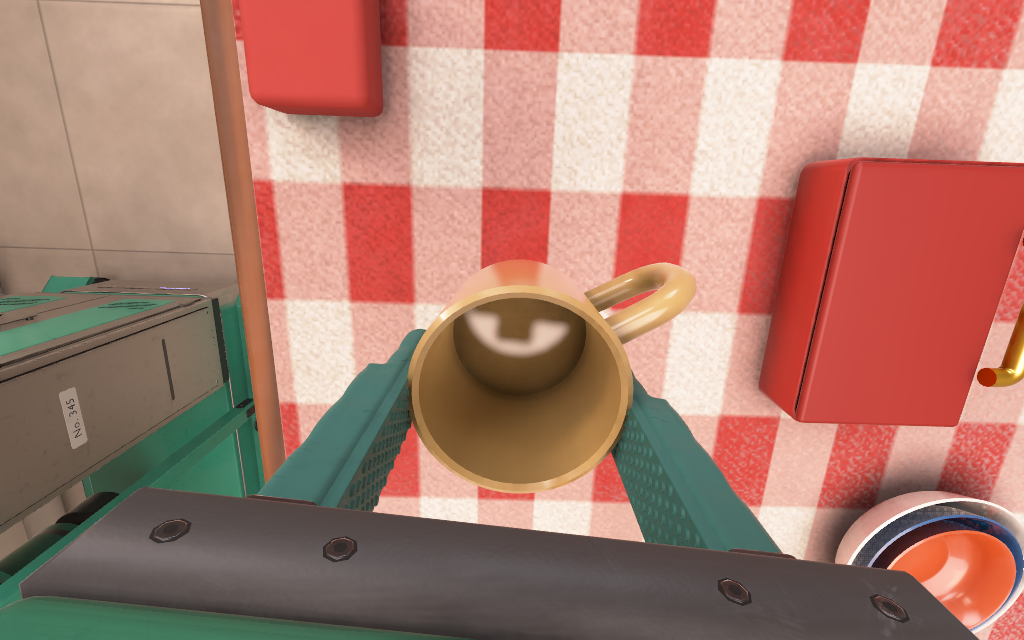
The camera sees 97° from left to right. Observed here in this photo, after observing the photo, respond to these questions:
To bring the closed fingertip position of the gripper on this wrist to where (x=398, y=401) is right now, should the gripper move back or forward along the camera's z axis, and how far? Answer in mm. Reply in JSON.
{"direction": "back", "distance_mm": 69}

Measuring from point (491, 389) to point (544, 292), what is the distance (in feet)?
0.320

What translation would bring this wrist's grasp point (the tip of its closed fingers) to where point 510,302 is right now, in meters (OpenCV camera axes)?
(-0.002, -0.029, 0.008)

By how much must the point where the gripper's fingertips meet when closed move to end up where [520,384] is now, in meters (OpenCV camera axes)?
(0.003, 0.011, 0.019)

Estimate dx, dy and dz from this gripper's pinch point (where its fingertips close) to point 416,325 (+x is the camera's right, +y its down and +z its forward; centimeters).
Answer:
(-8.4, -1.6, 19.0)

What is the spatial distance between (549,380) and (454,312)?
9.5 cm

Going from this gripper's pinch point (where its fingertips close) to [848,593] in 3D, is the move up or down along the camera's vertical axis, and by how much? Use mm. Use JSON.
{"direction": "down", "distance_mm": 21}

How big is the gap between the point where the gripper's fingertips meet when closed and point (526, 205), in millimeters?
198

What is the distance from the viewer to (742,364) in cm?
40.8

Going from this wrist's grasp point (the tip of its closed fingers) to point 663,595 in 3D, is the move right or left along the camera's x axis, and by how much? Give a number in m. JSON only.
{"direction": "right", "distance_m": 0.021}

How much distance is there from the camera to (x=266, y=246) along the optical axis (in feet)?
1.239

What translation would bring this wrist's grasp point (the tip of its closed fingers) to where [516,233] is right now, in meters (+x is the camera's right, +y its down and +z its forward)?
(0.003, -0.092, 0.168)

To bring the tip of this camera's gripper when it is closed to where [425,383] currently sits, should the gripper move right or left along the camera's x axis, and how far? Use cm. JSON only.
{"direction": "left", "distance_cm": 3.2}

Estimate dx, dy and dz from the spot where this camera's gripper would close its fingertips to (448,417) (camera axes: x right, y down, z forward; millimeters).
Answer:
(-26, 17, -30)

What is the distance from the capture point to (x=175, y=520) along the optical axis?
66 mm

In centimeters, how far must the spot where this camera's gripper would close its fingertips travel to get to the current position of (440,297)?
19.7

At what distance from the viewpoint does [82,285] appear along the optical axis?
1.063 metres

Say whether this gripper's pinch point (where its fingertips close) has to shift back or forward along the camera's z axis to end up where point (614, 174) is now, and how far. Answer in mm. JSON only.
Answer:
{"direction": "forward", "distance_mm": 155}

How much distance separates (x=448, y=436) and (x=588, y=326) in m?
0.081

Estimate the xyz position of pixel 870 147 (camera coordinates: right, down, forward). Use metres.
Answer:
(0.282, -0.136, 0.357)
